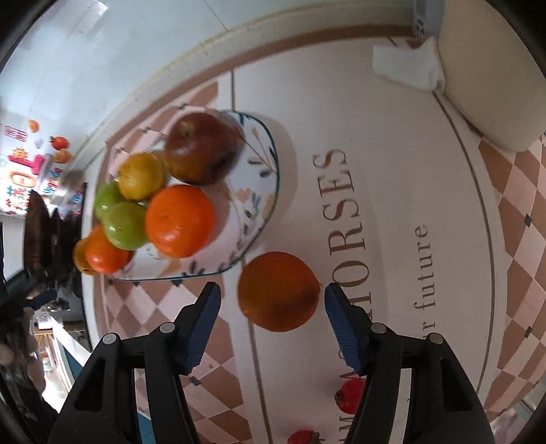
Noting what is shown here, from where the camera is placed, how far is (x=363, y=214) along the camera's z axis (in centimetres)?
15.5

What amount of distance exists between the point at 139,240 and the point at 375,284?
0.228m

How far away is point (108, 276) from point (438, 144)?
1.542 ft

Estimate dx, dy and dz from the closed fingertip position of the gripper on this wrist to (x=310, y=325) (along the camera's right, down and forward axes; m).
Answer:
(0.031, 0.040, 0.029)

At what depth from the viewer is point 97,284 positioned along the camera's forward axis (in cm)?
28.5

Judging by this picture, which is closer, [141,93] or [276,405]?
[276,405]

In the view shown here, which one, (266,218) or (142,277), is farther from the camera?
(142,277)

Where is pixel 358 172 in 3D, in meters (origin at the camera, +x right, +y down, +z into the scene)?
(0.073, -0.050, 0.160)

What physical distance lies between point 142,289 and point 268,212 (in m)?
0.204

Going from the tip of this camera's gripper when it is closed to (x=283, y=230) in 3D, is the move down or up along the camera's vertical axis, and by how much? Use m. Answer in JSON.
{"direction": "up", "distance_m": 0.038}

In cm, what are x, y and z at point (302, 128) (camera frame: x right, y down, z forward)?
(3.0, -9.8, 18.2)

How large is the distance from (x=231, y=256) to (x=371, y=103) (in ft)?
0.638

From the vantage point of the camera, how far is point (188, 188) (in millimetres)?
159

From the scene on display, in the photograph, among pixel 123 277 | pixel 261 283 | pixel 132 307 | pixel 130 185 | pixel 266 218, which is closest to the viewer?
pixel 261 283

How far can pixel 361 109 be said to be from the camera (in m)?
0.164

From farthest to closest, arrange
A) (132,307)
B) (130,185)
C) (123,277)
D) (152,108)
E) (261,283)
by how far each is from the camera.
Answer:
(152,108) > (132,307) > (123,277) > (130,185) > (261,283)

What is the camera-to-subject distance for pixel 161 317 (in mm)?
215

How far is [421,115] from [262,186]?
0.174 meters

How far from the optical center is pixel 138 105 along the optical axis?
0.913 feet

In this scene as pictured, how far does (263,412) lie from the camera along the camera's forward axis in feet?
0.517

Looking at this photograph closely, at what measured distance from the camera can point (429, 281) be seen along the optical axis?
5.08 inches

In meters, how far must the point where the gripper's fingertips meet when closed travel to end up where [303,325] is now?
0.057

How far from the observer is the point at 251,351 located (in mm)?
172

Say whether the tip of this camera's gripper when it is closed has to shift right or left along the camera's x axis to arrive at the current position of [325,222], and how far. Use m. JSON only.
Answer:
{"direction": "right", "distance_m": 0.043}

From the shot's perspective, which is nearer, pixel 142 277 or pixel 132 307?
pixel 142 277

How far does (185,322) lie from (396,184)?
173 mm

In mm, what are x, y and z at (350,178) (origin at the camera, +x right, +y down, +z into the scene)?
(66, -45, 162)
